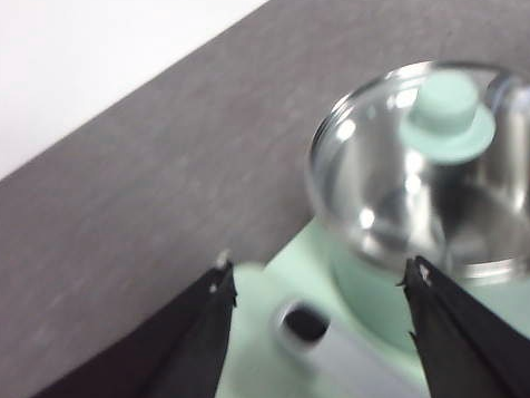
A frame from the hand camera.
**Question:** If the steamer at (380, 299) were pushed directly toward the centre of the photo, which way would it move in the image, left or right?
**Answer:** Left

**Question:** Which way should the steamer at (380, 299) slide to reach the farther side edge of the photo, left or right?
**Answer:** Left

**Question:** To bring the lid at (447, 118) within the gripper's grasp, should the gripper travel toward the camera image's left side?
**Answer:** No

